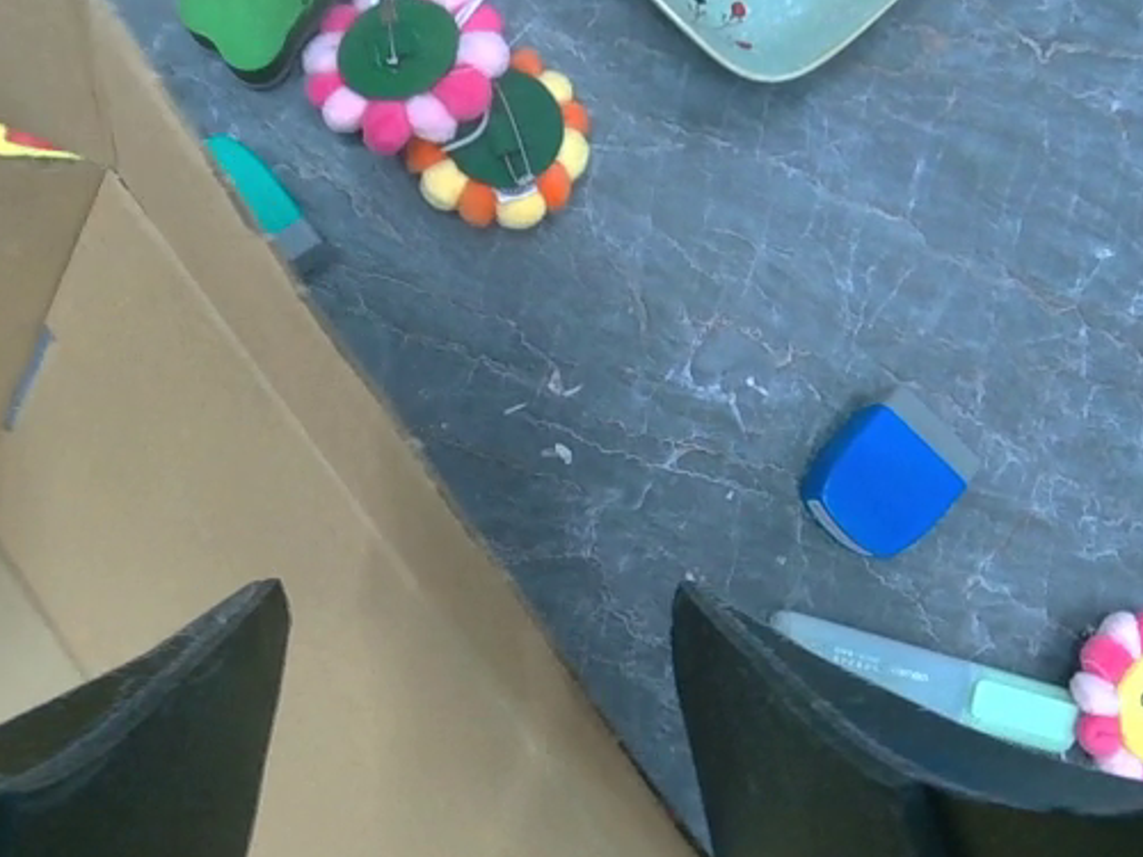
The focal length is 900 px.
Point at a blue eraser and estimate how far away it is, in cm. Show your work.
Position in the image: (890, 474)
Edges: (832, 535), (940, 420)
Apparent span = √((940 - 832)² + (535 - 420)²) = 158 px
Actual span ≈ 5.5 cm
Distance = focal length · actual span / apparent span = 900 · 5.5 / 158 = 31.3 cm
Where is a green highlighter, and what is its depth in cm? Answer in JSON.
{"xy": [997, 702], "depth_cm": 31.1}
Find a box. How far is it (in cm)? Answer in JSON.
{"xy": [76, 412], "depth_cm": 22.5}
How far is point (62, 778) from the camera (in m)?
0.074
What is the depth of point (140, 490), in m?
0.221
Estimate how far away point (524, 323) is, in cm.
32.1
